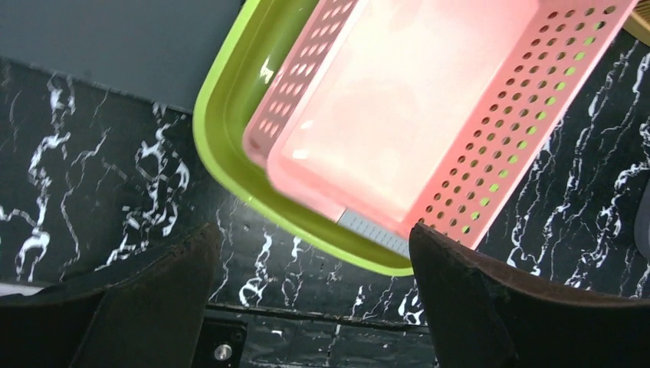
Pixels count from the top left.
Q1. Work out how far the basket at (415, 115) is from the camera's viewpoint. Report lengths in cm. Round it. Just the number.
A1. 32

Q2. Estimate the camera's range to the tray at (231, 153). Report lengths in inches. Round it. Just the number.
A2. 12

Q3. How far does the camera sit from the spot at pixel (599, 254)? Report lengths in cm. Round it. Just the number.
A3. 49

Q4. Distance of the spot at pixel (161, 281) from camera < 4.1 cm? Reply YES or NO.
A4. NO

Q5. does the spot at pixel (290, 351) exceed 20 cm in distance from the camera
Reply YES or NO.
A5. YES

